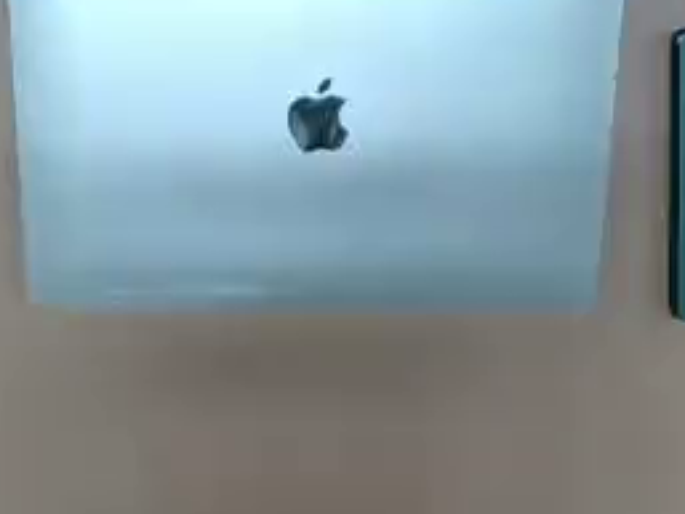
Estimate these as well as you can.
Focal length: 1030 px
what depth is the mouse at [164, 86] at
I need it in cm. This image doesn't seem to have a mouse in it.
At what distance from the camera does the laptop at [323, 195] appear (cm)? Maybe 54.1 cm.
Estimate the camera's range to pixel [454, 398]. I need it in cm. Depth: 58.4 cm.
